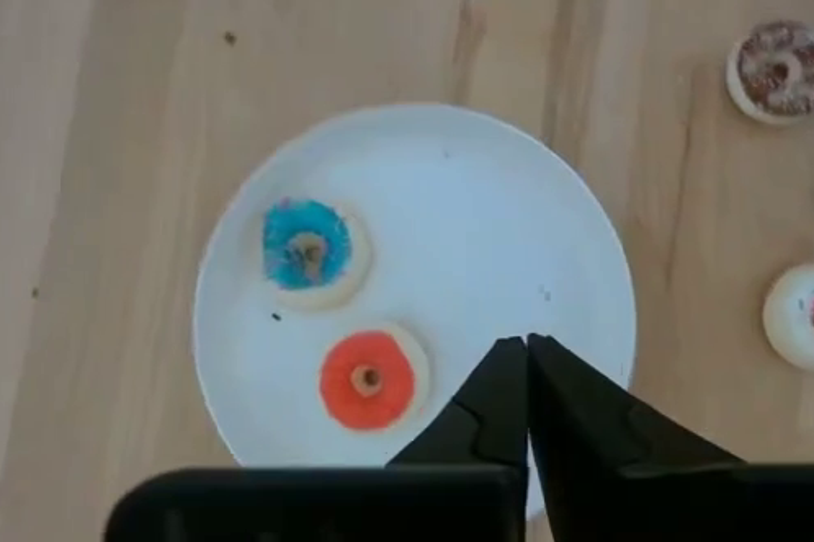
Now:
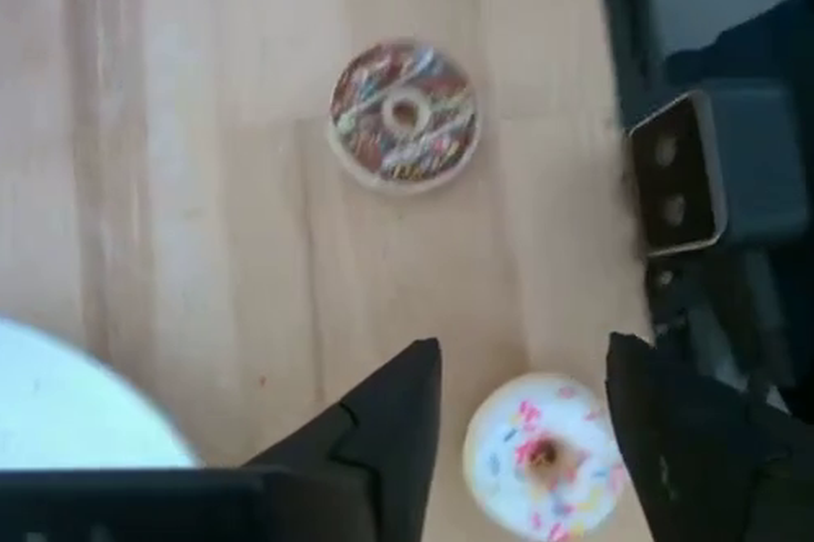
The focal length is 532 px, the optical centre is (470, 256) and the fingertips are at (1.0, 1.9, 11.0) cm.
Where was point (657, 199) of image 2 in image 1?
out of view
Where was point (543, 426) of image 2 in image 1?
out of view
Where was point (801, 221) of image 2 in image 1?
out of view
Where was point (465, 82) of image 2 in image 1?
out of view
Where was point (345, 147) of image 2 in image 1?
[742, 82]
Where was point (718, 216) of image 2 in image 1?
out of view
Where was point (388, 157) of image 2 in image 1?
[771, 95]
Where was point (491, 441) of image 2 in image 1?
[800, 291]
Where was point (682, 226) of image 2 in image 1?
out of view
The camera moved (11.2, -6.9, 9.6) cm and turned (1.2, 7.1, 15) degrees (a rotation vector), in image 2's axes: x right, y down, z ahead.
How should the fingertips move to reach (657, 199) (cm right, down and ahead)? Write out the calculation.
Same point in image 1: out of view, so can't triangulate
Depth by eye ≈ 16.7 cm
Right of the camera = (x − centre x) × depth ÷ focal length = (657 − 470) × 16.7 ÷ 532 = 5.9 cm
Down from the camera = (y − centre y) × depth ÷ focal length = (199 − 256) × 16.7 ÷ 532 = -1.8 cm
Offset = (right, down, depth) − fingertips = (5.9, -1.8, 16.7) − (1.0, 1.9, 11.0) = (4.9, -3.7, 5.7) cm
If I closed now, would that point be between the fingertips? no
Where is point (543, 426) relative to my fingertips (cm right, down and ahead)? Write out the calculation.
Same point in image 1: out of view, so can't triangulate
Depth by eye ≈ 16.5 cm
Right of the camera = (x − centre x) × depth ÷ focal length = (543 − 470) × 16.5 ÷ 532 = 2.3 cm
Down from the camera = (y − centre y) × depth ÷ focal length = (426 − 256) × 16.5 ÷ 532 = 5.3 cm
Offset = (right, down, depth) − fingertips = (2.3, 5.3, 16.5) − (1.0, 1.9, 11.0) = (1.3, 3.4, 5.5) cm
If I closed now, would that point be between the fingertips? no
